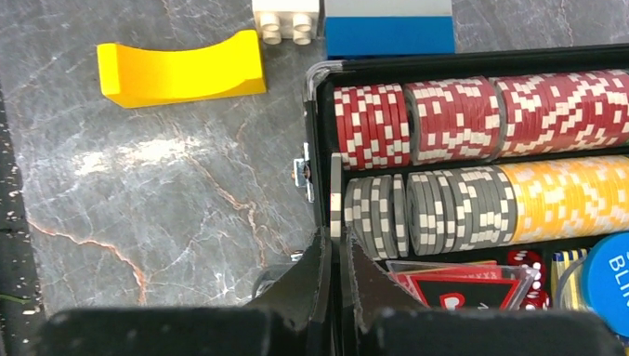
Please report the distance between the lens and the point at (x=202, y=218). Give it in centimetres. 21.5 cm
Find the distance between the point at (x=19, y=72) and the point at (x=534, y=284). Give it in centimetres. 28.5 cm
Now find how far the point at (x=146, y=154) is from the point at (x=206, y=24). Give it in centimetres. 7.8 cm
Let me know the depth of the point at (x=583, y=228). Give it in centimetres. 17.9 cm
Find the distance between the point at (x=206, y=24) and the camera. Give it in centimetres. 22.4 cm
